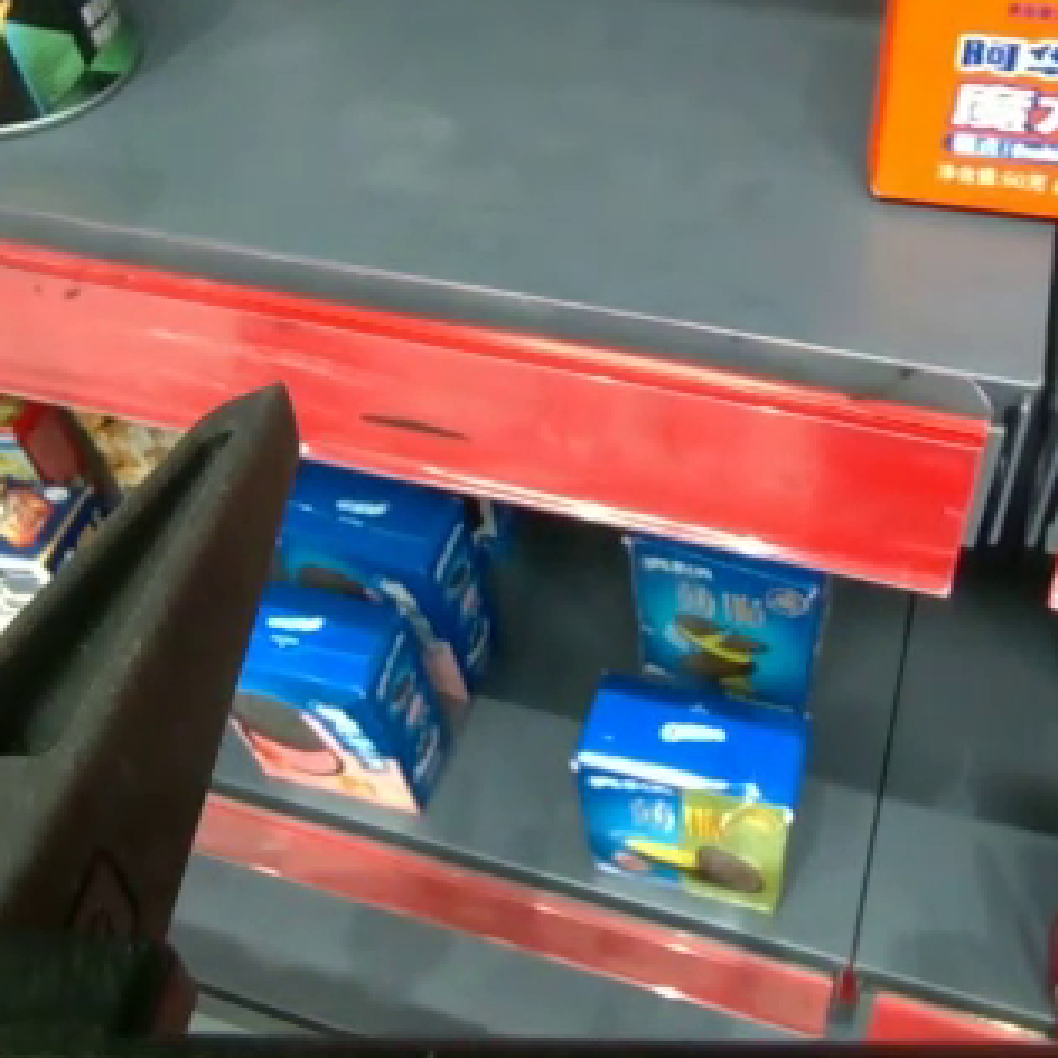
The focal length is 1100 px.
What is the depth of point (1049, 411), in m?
0.226
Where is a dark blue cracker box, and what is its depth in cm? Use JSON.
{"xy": [693, 757], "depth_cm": 48.7}
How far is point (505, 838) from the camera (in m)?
0.598
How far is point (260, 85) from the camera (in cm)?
31.6
